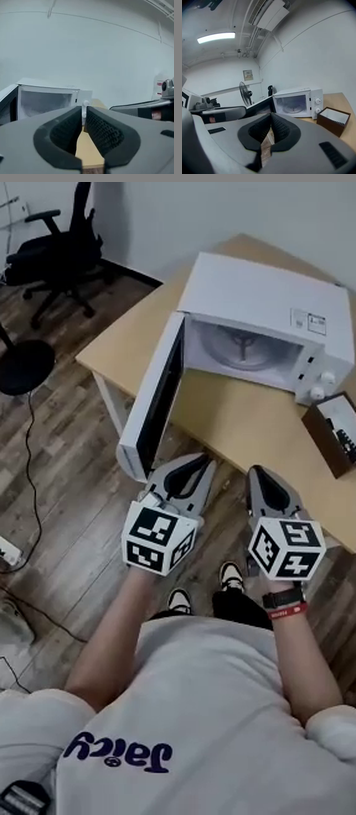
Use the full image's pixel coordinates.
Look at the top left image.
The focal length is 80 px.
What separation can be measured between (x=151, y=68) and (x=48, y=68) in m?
2.126

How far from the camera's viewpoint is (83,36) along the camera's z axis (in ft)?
4.212

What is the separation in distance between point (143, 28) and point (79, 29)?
1.538 meters

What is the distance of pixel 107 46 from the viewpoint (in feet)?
4.501

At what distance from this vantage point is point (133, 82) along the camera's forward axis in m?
1.546

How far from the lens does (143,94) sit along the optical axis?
163.2 centimetres

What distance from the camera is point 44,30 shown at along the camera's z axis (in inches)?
45.71

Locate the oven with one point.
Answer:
(47, 99)

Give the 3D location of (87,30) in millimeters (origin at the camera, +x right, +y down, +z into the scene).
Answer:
(26, -1021, 1277)

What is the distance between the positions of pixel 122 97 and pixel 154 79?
94.7cm

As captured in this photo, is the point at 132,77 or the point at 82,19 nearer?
the point at 82,19

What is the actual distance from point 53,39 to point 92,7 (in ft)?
3.509

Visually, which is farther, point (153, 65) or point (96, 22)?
point (153, 65)

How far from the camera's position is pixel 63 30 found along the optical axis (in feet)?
3.988

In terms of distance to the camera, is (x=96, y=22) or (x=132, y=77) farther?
(x=132, y=77)

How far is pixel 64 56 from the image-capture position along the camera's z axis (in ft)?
4.240

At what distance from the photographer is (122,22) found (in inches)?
53.02

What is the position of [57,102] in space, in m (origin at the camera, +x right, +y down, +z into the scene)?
(-0.239, 0.136, 0.671)
